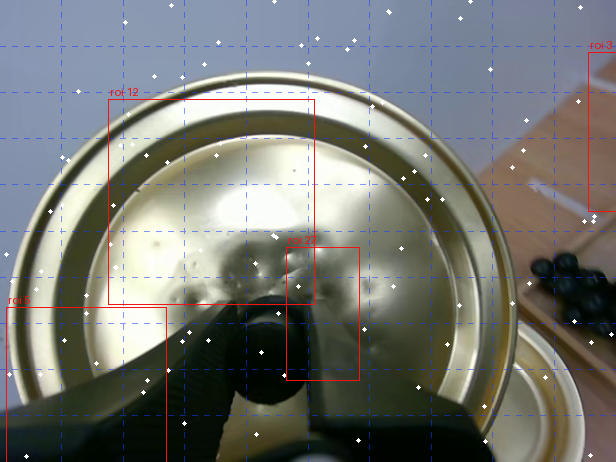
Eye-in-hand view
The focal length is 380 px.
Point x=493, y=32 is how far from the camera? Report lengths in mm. 367
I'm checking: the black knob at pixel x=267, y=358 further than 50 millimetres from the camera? Yes
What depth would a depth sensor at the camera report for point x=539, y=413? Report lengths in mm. 282
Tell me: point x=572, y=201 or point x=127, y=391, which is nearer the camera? point x=127, y=391
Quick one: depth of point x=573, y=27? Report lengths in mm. 421
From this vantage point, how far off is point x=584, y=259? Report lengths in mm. 379
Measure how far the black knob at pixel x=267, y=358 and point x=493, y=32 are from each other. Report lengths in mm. 396
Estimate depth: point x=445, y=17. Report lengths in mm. 328
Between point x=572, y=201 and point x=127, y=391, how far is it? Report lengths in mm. 488
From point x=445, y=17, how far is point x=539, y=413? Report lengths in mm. 336
